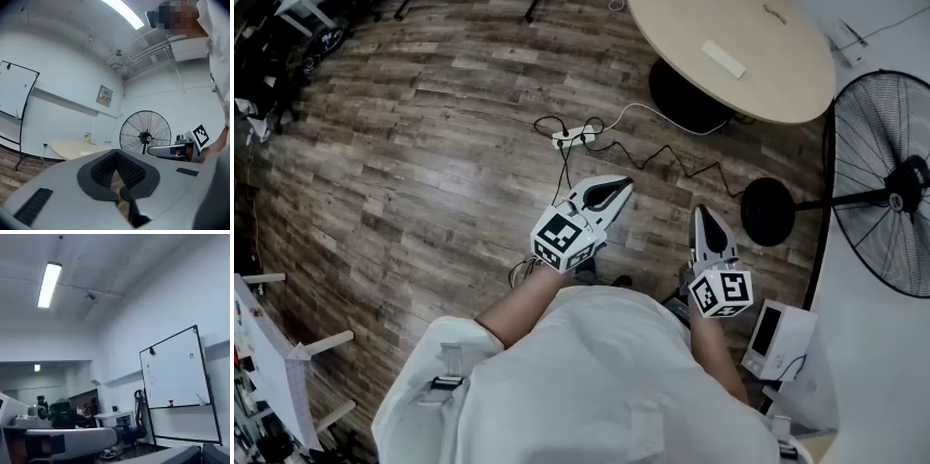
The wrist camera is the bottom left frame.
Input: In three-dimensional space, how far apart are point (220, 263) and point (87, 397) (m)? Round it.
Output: 5.23 metres
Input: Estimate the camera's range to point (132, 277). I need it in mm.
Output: 3312 millimetres
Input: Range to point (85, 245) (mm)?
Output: 2856 millimetres
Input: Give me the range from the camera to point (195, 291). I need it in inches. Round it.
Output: 79 inches
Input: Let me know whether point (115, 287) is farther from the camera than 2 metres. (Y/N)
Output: Y
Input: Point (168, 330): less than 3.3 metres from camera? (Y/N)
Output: Y
